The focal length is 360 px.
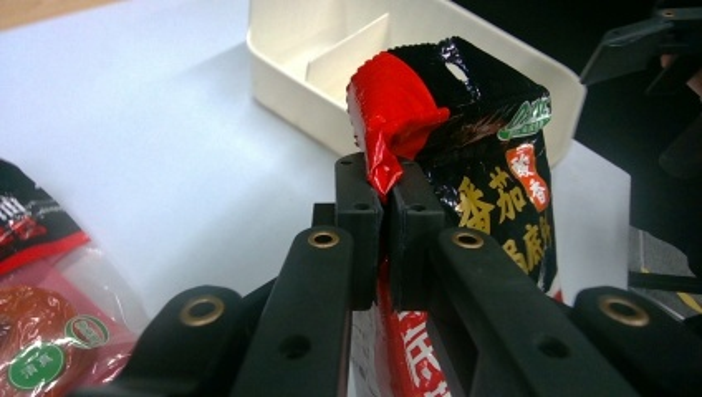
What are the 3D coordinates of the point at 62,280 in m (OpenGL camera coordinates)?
(-0.141, -0.040, -0.174)

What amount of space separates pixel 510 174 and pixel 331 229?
4.01 inches

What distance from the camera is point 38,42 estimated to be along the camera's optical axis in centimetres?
27.1

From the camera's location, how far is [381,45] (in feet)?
1.091

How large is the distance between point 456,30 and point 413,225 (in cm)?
27.6

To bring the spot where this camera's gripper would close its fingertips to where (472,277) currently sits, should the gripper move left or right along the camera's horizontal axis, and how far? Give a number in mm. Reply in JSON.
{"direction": "right", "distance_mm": 17}

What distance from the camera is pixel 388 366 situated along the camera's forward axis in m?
0.101

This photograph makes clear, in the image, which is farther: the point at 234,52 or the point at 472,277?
the point at 234,52

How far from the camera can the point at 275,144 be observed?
0.907 feet

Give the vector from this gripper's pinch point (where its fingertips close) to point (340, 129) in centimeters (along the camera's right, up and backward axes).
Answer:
(-1.2, 4.5, -15.0)

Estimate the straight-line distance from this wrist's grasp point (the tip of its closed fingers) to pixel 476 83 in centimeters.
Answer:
5.0

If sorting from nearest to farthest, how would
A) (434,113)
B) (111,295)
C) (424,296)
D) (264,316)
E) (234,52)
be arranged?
(264,316) → (424,296) → (434,113) → (111,295) → (234,52)

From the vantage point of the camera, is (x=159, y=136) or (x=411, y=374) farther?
(x=159, y=136)

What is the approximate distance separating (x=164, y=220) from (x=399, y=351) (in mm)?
174

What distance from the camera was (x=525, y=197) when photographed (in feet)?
0.498

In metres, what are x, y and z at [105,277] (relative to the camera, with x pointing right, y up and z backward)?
(-0.128, -0.041, -0.186)

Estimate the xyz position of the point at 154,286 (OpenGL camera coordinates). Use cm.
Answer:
(-10.5, -4.7, -19.1)

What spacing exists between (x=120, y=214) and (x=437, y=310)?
0.204 m

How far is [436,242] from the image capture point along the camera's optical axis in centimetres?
7.7

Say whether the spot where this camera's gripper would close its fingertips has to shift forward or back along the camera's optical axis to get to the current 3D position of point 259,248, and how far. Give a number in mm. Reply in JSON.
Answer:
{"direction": "forward", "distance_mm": 114}

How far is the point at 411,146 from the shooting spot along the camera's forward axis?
112 millimetres

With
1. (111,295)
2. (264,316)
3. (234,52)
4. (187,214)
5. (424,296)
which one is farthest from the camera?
(234,52)

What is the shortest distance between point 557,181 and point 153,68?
37.8 centimetres

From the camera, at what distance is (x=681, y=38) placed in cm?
18.0

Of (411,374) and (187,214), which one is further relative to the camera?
(187,214)

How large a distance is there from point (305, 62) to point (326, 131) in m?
0.101

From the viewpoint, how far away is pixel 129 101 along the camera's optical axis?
0.859 feet
